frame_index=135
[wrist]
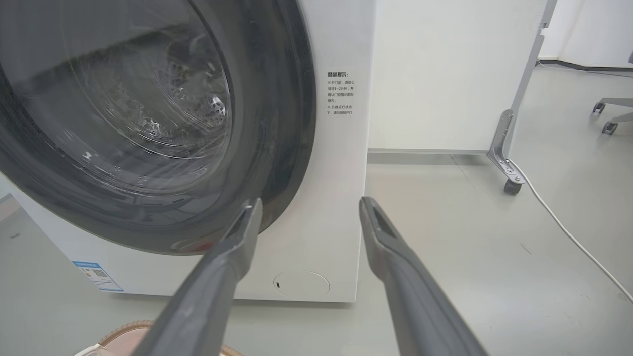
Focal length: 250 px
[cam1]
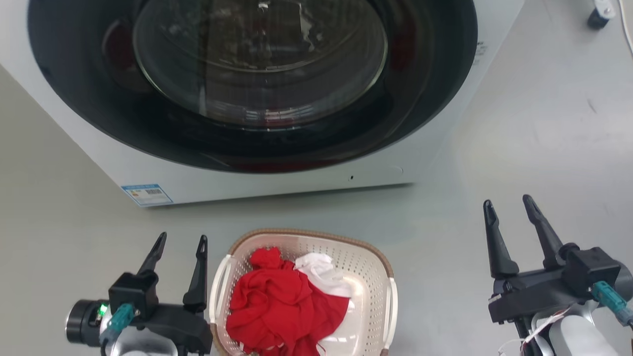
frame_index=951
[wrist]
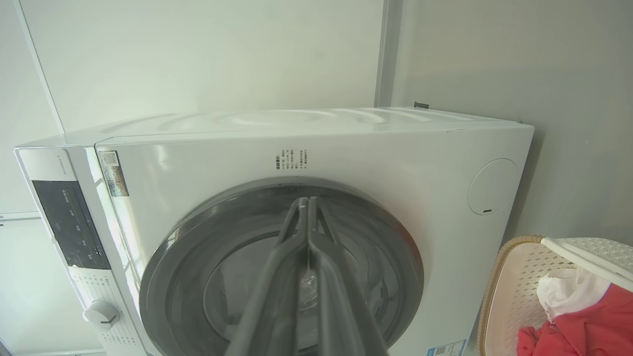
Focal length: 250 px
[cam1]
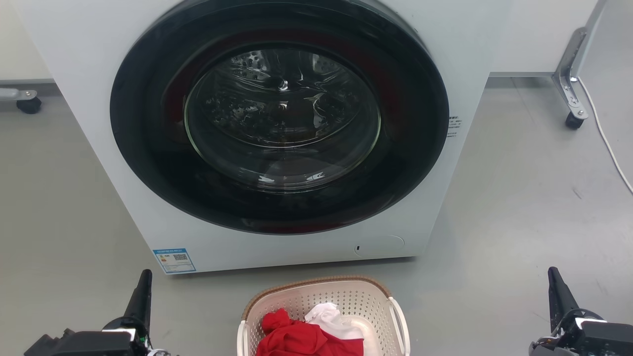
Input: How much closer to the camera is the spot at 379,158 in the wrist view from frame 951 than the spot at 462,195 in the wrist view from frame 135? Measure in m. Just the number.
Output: 0.463
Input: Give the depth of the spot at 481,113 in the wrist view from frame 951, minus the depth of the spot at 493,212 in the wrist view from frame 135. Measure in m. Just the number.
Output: -0.182
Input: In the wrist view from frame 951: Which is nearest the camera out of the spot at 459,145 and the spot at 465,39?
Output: spot at 459,145
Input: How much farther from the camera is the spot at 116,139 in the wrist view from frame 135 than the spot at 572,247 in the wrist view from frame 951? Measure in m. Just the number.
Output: 0.108
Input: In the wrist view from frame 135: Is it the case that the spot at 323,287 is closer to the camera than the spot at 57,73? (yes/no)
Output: no
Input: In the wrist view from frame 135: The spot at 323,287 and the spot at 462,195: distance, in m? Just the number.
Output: 0.651
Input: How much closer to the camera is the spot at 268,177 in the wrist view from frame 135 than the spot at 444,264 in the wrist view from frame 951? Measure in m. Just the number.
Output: 0.163
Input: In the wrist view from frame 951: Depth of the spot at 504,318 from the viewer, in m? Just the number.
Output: 0.405
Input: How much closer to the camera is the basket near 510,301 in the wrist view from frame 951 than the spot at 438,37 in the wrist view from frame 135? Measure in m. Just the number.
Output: 0.396
